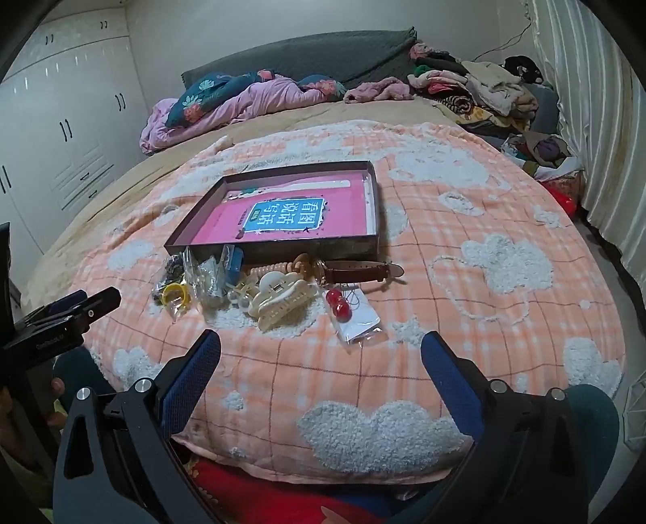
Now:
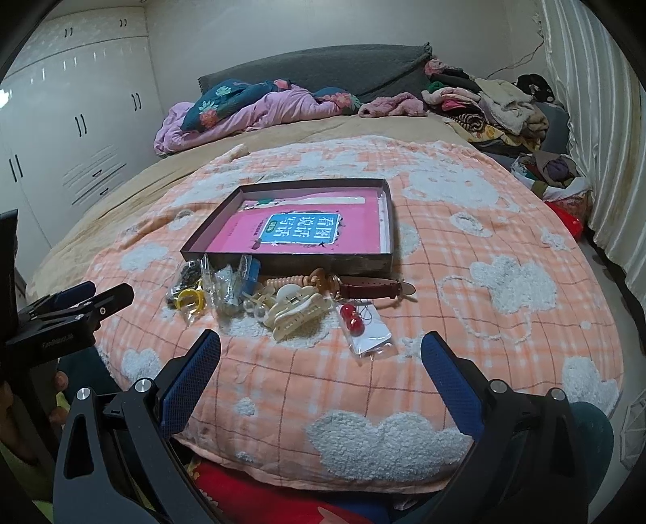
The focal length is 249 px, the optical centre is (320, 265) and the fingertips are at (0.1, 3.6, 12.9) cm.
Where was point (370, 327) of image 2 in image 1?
[357, 312]
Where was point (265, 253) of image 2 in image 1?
[248, 242]
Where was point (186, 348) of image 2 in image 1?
[176, 344]
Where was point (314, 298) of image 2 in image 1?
[299, 285]
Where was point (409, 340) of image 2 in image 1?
[400, 325]
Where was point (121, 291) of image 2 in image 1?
[109, 295]
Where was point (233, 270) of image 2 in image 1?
[216, 261]
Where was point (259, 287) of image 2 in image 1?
[243, 277]
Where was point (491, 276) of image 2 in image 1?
[484, 255]
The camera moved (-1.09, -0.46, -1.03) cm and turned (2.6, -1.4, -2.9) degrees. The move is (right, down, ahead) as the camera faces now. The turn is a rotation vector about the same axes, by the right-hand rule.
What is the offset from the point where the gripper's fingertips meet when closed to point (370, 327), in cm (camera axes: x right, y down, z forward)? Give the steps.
Match in image 1: (357, 312)
Lens distortion: small
With the camera's turn undone = (357, 312) rotated by (-2.6, 1.4, 2.9) degrees = (361, 326)
Shift in x = 361 - 370 = -9 px, too small to triangulate
Depth by eye ≈ 24.4 cm
Right of the camera ≈ 5.0 cm
Down from the camera ≈ 6.3 cm
From the fingertips = (right, down, depth) - fingertips = (5.0, 6.3, 24.4) - (0.1, 3.6, 12.9) = (4.9, 2.7, 11.5) cm
Between the fingers? no
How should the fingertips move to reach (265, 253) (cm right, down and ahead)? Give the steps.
Match in image 1: (248, 242)
Lens distortion: too large to triangulate
Depth by eye ≈ 30.4 cm
Right of the camera ≈ -7.0 cm
Down from the camera ≈ -1.4 cm
From the fingertips = (right, down, depth) - fingertips = (-7.0, -1.4, 30.4) - (0.1, 3.6, 12.9) = (-7.1, -5.0, 17.5) cm
Between the fingers? no
